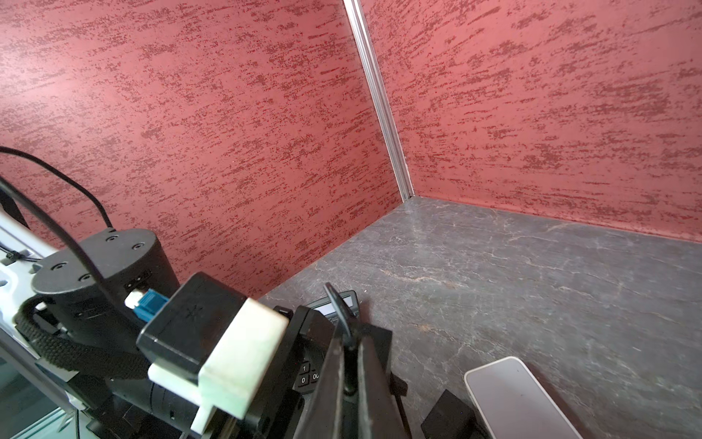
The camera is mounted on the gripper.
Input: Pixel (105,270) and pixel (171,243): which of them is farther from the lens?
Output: pixel (171,243)
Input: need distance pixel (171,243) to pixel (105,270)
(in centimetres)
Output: about 55.6 centimetres
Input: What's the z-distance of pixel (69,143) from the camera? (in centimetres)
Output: about 50.4 centimetres
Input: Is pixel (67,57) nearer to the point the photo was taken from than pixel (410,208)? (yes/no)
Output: yes
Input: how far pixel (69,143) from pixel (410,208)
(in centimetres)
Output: about 82.7 centimetres
